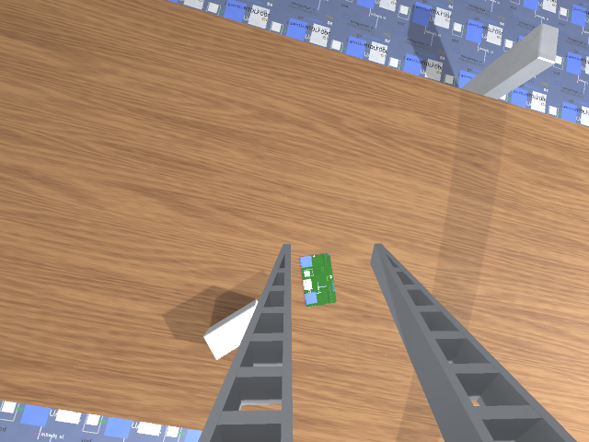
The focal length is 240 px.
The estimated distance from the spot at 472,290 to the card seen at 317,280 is 29.4 centimeters.
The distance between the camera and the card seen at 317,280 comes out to 42.0 centimeters.
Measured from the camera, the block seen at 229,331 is 36.1 centimeters away.
